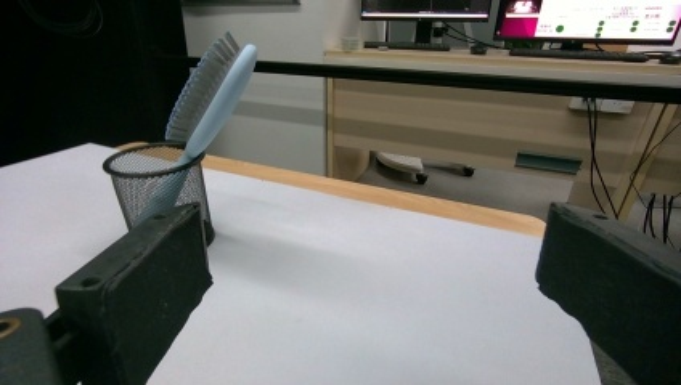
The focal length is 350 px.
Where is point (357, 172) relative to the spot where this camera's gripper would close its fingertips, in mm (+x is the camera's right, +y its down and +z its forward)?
(93, -121, 1913)

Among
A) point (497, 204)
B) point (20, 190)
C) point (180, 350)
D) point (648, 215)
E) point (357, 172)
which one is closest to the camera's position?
point (180, 350)

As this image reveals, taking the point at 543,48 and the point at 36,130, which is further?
the point at 543,48

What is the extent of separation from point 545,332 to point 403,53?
4.107 ft

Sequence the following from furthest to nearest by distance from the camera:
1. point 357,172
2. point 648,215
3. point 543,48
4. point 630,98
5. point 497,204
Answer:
point 357,172 > point 497,204 > point 543,48 > point 648,215 > point 630,98

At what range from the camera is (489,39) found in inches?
68.41

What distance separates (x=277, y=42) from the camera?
1.491 m

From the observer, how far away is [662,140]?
3.686ft

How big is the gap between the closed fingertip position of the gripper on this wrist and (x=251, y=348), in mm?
194

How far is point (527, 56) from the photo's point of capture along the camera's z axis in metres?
1.308

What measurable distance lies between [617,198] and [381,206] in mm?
1221

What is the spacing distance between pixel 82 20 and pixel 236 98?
4.847 ft

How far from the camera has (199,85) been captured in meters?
0.298

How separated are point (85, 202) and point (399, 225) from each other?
0.408m

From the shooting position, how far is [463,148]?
1412 mm

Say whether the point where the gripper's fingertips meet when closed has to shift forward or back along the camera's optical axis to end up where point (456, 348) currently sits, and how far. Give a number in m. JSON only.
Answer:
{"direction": "forward", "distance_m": 0.143}

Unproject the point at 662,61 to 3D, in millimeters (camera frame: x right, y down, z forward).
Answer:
(1067, -432, 1149)

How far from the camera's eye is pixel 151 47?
1441 millimetres

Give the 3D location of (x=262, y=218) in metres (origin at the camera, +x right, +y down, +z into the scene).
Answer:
(-0.094, 0.033, 0.428)

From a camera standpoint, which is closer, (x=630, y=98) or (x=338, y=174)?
(x=630, y=98)

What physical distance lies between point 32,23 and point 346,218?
1.469m

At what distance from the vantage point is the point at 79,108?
1369 millimetres

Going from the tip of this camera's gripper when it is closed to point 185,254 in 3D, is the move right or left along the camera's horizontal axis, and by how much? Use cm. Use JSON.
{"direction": "left", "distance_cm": 4.4}

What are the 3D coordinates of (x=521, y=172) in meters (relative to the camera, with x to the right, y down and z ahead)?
(0.708, -0.077, 1.356)

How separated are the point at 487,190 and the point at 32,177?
194.7cm

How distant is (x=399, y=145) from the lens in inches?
59.66

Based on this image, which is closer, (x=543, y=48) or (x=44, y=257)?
(x=44, y=257)
